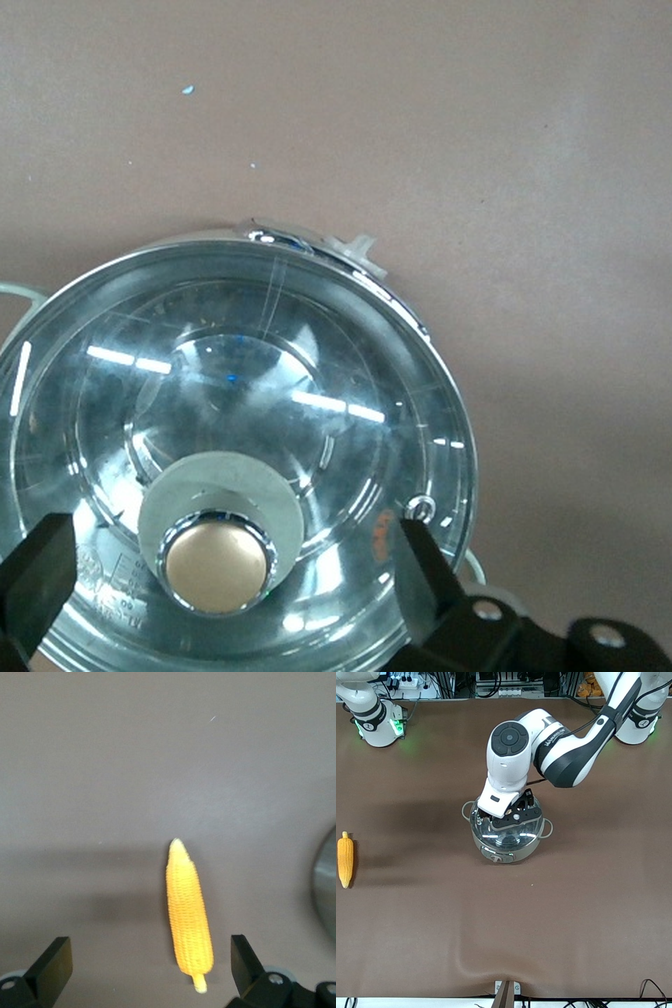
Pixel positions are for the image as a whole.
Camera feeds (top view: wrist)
(1) Looking at the picture, what's the actual width of the lid knob at pixel x=216, y=560 in centimetres? Answer in a sentence.
Solution: To grasp the lid knob at pixel x=216, y=560, the gripper must open about 3.8 centimetres.
(2) For this image, determine the depth of the lid knob at pixel x=216, y=560. I need it in centimetres. Answer in a sentence.
Solution: The distance from the camera to the lid knob at pixel x=216, y=560 is 19.8 centimetres.
